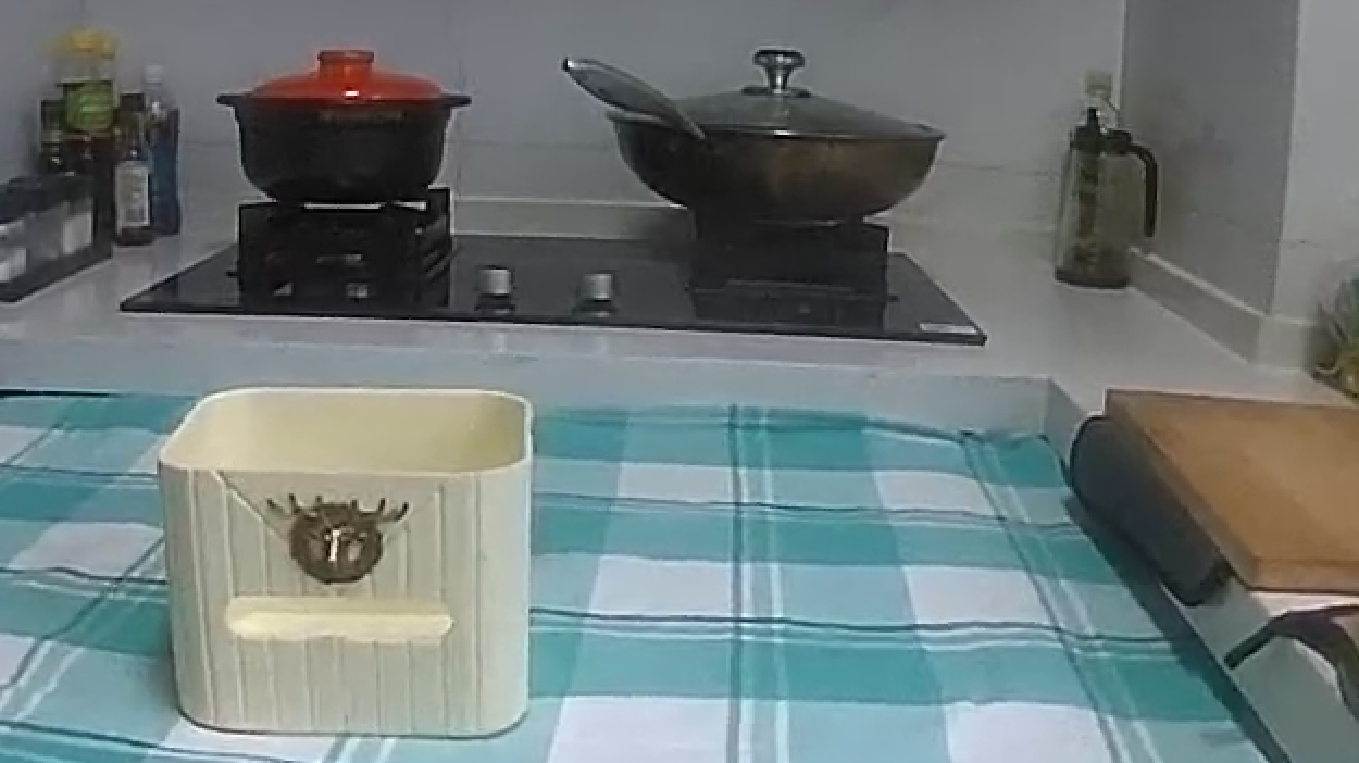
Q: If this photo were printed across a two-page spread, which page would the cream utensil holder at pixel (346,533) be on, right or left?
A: Left
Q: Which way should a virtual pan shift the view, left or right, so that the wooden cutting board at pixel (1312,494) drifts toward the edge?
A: Left
